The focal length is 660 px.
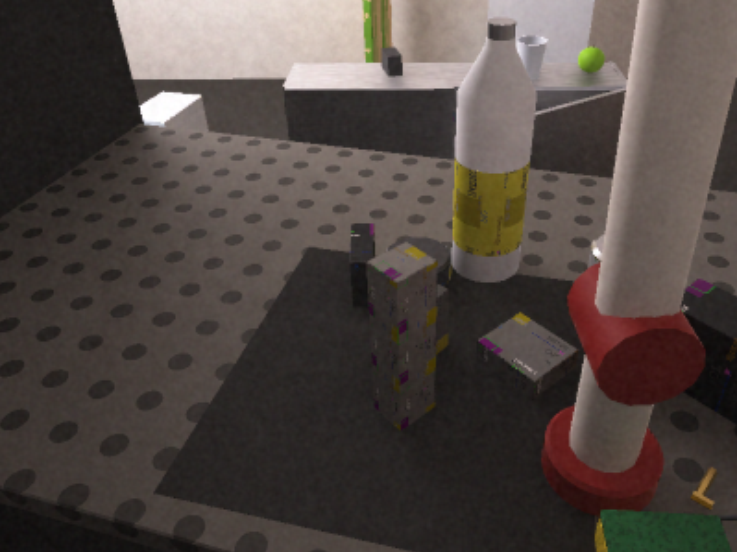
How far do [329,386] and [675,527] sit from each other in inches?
13.52

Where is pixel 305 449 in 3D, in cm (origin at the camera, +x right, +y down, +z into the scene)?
(-5.9, 16.3, 63.3)

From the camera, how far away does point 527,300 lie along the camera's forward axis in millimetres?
792

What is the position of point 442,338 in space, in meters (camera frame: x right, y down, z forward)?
(0.081, 0.068, 0.719)

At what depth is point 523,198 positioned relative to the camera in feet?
2.527

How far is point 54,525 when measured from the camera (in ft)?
4.067

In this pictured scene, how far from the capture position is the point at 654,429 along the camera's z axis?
2.065ft

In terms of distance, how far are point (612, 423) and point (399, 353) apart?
184 mm

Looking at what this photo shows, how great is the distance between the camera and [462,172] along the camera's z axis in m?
0.752

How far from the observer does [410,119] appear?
5.658 ft

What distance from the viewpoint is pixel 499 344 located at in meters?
0.693

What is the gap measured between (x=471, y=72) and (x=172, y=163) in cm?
61.6

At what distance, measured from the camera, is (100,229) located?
3.160ft

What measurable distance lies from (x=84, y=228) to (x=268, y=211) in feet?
0.867

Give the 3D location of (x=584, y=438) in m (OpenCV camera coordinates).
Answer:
(0.180, 0.135, 0.547)

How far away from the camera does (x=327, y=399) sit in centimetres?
68.1
